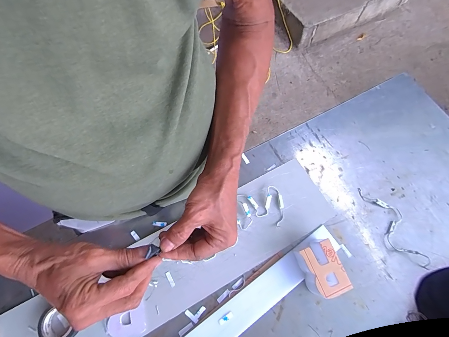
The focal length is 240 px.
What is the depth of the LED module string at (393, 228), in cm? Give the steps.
Edge pixels: (358, 188), (427, 268)
Real size ≈ 20.4 cm
Apparent size = √((427 − 358)² + (268 − 188)²) = 106 px
Distance from the camera = focal length × real size / apparent size = 240 × 20.4 / 106 = 46.2 cm
